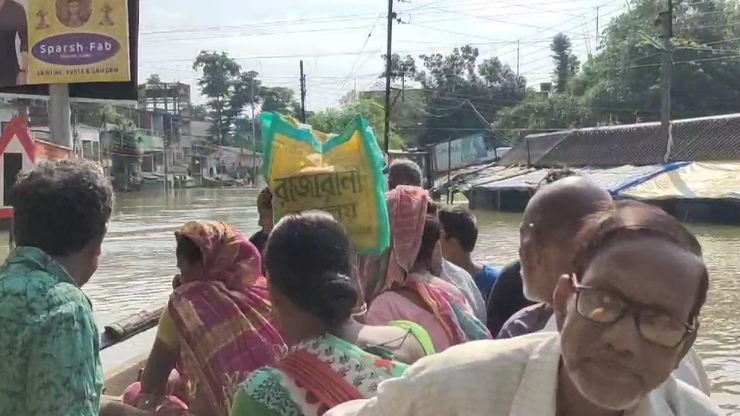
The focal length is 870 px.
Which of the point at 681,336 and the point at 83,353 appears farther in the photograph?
the point at 83,353

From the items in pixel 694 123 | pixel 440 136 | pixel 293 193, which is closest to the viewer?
pixel 293 193

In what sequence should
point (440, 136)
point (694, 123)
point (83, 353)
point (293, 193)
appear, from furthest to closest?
point (440, 136)
point (694, 123)
point (293, 193)
point (83, 353)

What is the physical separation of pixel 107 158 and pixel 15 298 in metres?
49.6

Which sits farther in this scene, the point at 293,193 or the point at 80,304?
the point at 293,193

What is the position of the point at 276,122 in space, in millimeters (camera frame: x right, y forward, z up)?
(-351, 3253, 321)

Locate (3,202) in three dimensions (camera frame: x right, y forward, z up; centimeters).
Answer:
(-193, 454, 3)

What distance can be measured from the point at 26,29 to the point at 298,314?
4.74 meters

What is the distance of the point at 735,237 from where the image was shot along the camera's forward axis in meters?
21.2

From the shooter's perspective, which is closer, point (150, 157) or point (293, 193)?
point (293, 193)

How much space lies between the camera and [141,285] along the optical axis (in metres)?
14.2

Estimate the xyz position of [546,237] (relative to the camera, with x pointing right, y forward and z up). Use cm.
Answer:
(49, 242, -8)

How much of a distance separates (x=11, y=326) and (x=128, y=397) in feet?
5.07

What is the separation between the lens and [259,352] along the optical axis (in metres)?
3.00

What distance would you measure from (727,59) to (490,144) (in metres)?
12.2

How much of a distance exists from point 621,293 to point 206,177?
71.4m

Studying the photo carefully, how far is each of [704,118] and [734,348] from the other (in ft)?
74.9

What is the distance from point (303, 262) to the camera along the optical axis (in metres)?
2.24

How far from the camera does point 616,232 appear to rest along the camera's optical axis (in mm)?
1342

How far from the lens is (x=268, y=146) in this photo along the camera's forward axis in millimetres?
3269

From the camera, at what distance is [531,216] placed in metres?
2.48

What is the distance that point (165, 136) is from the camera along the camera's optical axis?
65.7m

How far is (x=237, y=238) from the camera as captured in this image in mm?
3291
